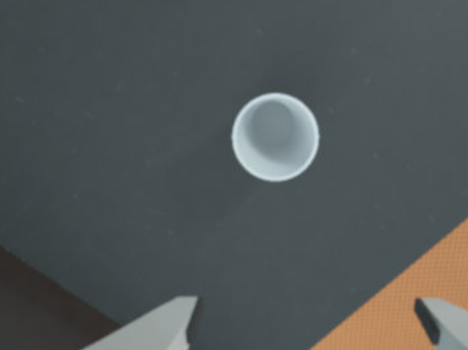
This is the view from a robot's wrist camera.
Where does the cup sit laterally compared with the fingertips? Looks like 1.9 centimeters to the left.
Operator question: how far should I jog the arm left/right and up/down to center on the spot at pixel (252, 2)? That's 4.4 centimeters to the left and 14.8 centimeters up.
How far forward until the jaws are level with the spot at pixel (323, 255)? The spot at pixel (323, 255) is 40.3 centimeters ahead.
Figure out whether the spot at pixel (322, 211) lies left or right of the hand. The spot at pixel (322, 211)? right.
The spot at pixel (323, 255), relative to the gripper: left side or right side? Right for the spot at pixel (323, 255).
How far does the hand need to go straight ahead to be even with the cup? It's 39.2 centimeters.
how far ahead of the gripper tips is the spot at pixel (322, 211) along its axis 40.1 centimeters from the fingertips.
